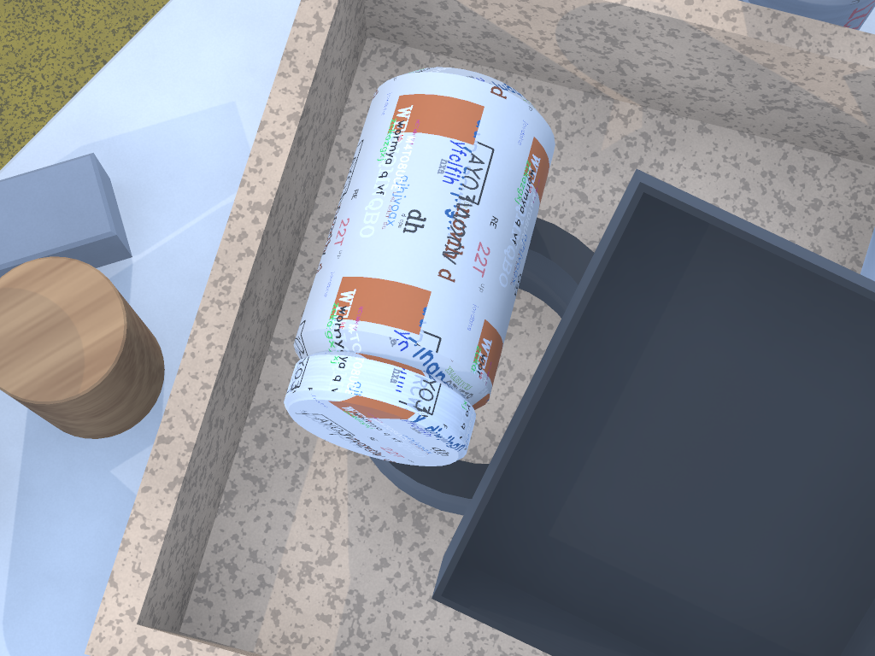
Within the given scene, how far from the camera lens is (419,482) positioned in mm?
434

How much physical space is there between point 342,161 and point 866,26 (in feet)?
0.70

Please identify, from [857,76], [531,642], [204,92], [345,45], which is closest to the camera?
[531,642]

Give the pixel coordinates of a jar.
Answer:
[421, 267]

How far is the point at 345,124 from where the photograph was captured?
516 mm

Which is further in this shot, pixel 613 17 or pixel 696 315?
pixel 613 17

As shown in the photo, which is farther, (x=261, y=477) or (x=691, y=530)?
(x=261, y=477)

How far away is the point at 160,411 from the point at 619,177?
19.3 centimetres

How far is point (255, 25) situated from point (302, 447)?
6.69 inches

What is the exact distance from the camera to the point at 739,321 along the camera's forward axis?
40.7cm

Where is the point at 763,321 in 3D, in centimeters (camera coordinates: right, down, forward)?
(9.9, -0.2, 40.7)

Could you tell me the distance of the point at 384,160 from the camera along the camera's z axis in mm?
401

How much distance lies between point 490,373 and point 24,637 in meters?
0.20

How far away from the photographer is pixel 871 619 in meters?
0.42

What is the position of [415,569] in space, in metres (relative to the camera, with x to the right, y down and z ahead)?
(-0.008, 0.085, 0.474)

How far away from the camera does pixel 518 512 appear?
429 mm

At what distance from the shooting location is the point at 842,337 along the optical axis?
405mm

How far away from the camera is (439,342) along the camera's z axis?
0.38 metres
